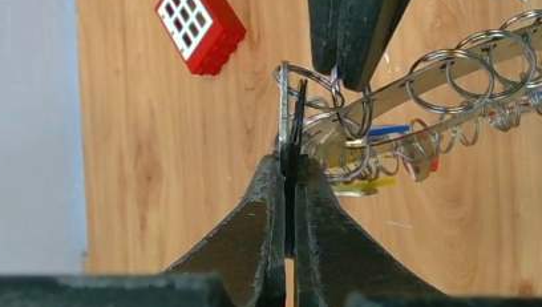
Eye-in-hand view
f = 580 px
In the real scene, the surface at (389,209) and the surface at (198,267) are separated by 39.4 centimetres, point to point.
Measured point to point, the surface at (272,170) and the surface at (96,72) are 67.8 centimetres apart.
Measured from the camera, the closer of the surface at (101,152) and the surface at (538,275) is the surface at (538,275).
